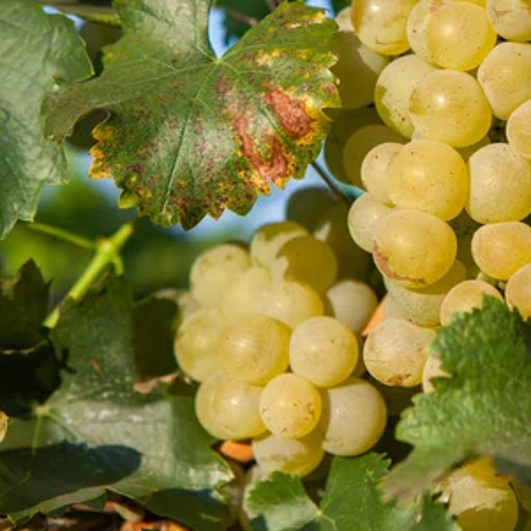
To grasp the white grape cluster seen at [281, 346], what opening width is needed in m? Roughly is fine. 0.06
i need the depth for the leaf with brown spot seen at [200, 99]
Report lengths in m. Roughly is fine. 0.36
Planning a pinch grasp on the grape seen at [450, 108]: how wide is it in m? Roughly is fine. 0.02
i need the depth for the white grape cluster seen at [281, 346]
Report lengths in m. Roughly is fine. 0.37
